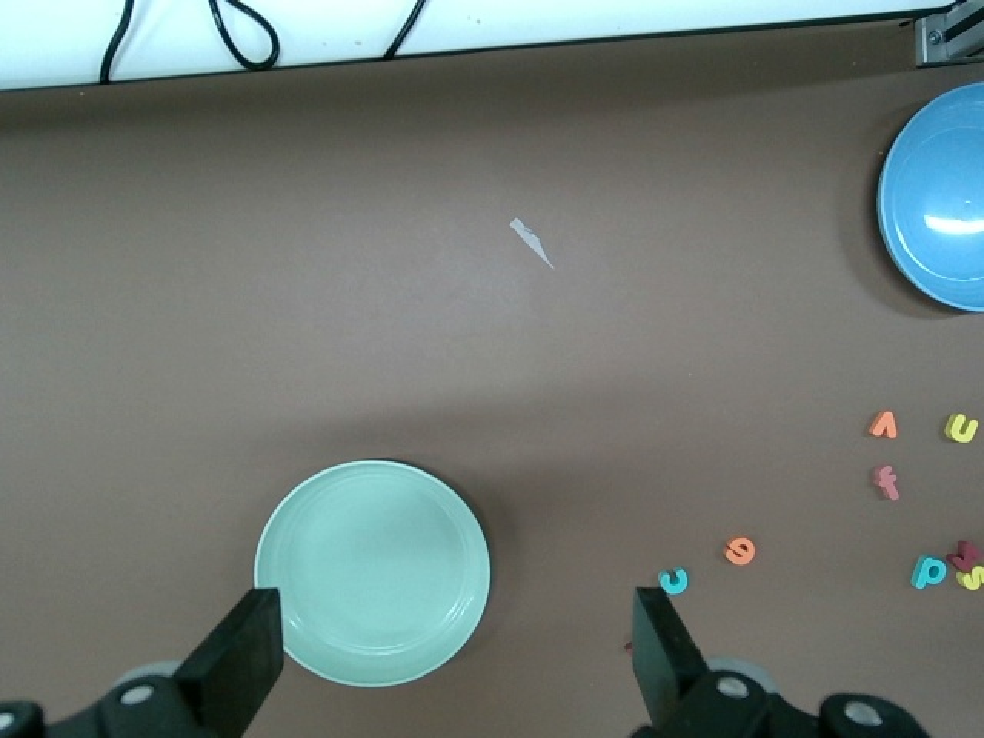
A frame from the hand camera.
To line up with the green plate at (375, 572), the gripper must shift left.
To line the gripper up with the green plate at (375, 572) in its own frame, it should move 9.7cm left and 14.2cm down.
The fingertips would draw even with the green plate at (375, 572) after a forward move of 34.7cm.
